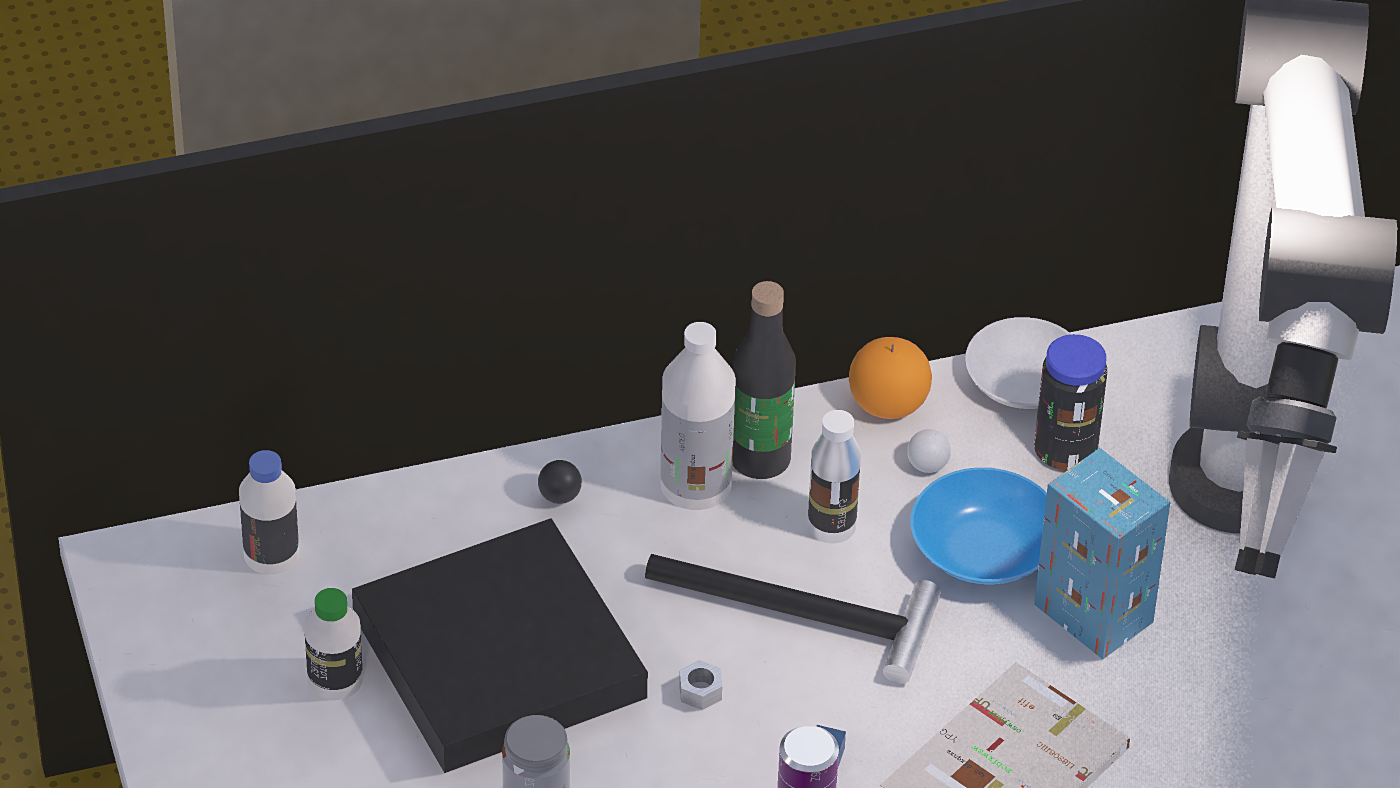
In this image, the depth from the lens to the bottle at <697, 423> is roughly 448cm.
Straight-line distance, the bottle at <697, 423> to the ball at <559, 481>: 16cm.
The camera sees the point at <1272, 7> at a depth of 417cm.
